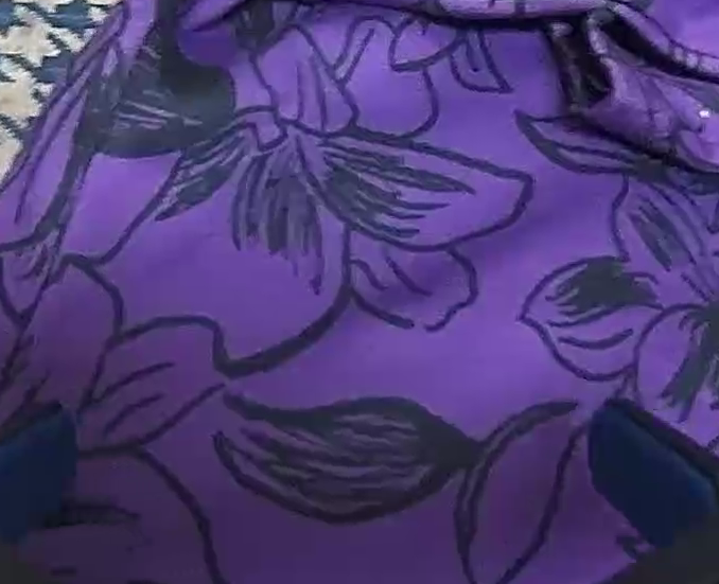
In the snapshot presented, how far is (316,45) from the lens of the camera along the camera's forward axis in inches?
8.21

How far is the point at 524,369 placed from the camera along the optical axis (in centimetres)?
17.7

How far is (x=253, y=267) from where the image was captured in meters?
0.187

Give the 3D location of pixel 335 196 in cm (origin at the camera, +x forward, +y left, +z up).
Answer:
(19.7, 0.6, 2.4)

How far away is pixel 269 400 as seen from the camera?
170 millimetres

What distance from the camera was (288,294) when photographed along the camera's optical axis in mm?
184

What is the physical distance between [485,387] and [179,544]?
0.243 ft

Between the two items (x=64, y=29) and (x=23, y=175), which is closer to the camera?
(x=23, y=175)

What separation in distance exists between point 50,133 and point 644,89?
151mm

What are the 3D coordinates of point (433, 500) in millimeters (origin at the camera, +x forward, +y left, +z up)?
(162, -16, -44)

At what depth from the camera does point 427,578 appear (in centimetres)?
15.3

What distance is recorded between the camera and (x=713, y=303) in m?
0.188

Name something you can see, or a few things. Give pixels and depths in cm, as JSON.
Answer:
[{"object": "purple garment", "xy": [420, 184], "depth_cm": 20.2}]

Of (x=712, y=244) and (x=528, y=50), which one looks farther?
(x=528, y=50)

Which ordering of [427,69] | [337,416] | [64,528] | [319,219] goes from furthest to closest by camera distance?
[427,69], [319,219], [337,416], [64,528]

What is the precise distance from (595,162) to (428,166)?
4.6 centimetres

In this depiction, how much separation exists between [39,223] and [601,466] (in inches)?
5.21

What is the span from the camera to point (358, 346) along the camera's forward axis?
17.8cm
